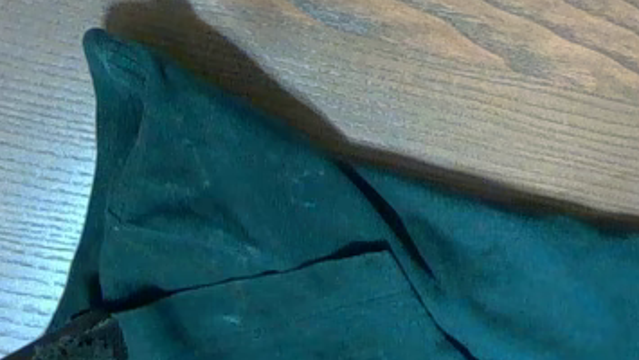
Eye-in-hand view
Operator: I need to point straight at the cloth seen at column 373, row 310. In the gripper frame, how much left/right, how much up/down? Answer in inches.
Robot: 0.4 to the left, then 3.9 down
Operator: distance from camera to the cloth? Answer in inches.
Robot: 9.5
